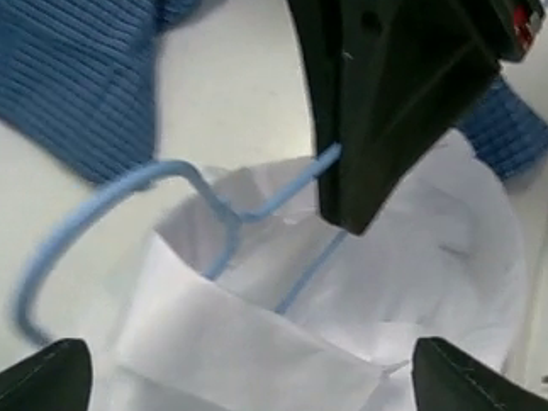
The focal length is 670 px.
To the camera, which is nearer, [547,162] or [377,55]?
[377,55]

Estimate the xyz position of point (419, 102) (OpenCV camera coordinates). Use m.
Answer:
(0.052, -0.036, 0.243)

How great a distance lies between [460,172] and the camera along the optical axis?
0.38 m

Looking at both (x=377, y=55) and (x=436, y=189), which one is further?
(x=436, y=189)

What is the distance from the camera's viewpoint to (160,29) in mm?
507

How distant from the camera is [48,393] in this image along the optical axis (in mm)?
121

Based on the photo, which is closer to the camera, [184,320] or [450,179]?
[184,320]

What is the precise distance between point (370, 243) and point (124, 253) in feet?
0.58

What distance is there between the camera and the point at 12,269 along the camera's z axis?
461 mm

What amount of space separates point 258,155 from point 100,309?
151 mm

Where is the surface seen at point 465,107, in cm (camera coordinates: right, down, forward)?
(7.2, -3.6, 25.2)

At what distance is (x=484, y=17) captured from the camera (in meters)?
0.23

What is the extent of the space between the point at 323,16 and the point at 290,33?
0.917 ft

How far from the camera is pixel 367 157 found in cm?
23.9

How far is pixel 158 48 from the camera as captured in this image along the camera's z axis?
0.51 meters

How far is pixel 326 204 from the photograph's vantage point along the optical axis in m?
0.26

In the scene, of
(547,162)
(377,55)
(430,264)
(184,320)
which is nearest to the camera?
(377,55)

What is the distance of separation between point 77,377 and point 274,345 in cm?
12.5

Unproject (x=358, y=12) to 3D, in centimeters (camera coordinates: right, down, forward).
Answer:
(2.6, -5.9, 21.3)

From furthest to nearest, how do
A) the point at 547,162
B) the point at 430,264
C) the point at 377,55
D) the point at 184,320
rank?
1. the point at 547,162
2. the point at 430,264
3. the point at 184,320
4. the point at 377,55

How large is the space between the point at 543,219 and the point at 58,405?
372 millimetres

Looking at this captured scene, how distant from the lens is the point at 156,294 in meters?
0.24

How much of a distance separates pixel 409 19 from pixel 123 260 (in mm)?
291
